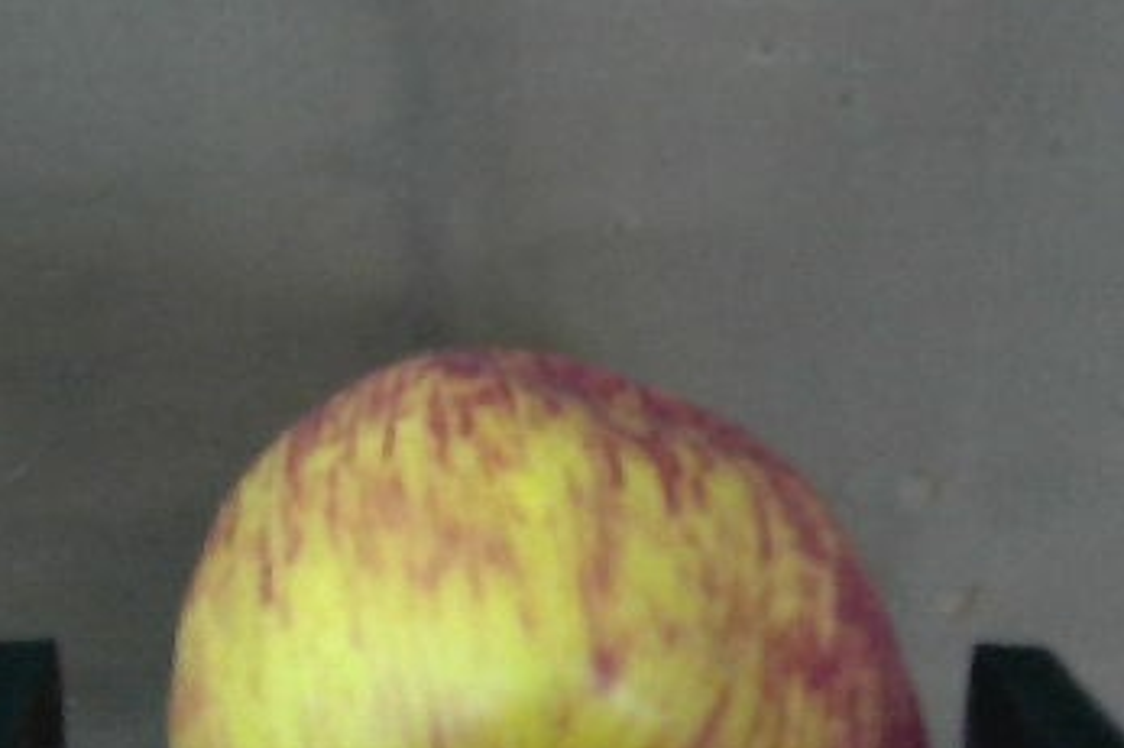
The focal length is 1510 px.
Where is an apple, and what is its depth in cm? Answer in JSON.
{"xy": [539, 684], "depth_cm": 10.7}
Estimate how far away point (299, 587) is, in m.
0.116
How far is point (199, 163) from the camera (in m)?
0.165
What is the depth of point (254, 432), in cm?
17.1
